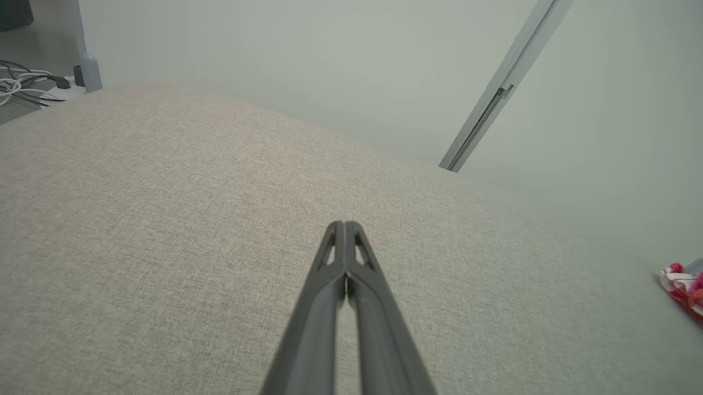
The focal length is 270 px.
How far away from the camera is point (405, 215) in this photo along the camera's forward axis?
0.288m

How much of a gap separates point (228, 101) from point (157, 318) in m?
0.338

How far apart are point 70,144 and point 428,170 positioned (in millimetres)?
422

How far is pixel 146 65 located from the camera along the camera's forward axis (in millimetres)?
661

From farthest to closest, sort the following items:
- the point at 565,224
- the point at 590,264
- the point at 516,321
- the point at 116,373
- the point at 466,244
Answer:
the point at 565,224 → the point at 590,264 → the point at 466,244 → the point at 516,321 → the point at 116,373

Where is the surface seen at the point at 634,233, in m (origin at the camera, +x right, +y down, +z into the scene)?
(0.914, 0.084, 0.832)

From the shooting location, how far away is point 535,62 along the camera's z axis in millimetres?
602

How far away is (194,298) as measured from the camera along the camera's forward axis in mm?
162

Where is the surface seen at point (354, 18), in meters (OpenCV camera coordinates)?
(0.005, -0.414, 0.576)

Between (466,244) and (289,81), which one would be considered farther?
(289,81)

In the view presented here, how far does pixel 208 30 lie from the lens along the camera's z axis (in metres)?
0.608

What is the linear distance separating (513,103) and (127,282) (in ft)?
2.615

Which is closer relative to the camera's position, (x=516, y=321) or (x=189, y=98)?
(x=516, y=321)

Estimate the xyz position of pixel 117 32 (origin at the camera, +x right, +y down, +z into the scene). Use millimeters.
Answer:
(-570, -429, 618)

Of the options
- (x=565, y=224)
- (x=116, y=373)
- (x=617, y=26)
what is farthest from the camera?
(x=617, y=26)

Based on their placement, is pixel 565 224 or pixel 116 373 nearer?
pixel 116 373

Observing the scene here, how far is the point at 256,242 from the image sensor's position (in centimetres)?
20.3

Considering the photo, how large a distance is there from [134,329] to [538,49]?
0.817 metres

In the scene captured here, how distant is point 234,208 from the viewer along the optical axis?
222 mm

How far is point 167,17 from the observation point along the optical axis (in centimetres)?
59.5

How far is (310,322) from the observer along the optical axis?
6.2cm

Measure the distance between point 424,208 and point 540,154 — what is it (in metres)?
0.617

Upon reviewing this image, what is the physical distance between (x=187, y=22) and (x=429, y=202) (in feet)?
2.265
